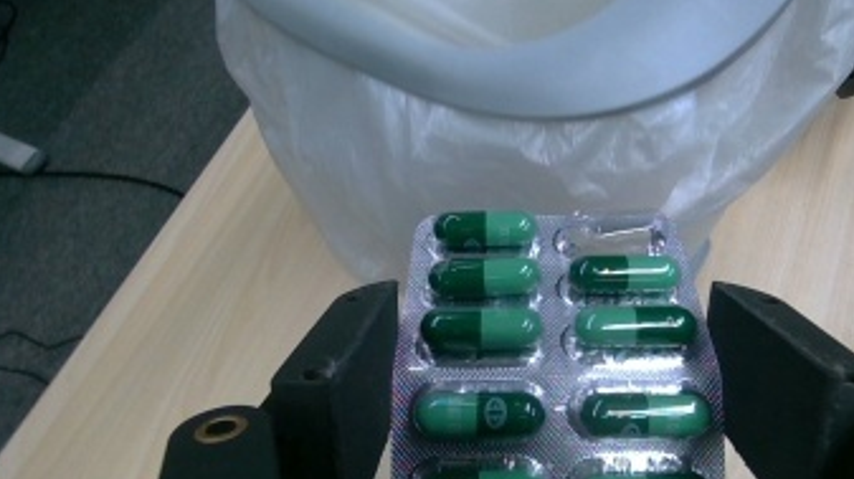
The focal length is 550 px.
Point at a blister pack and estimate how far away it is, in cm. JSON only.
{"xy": [558, 409], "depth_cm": 8.4}
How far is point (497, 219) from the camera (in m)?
0.10
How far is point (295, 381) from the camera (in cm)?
6.5
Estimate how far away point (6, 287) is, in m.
1.29
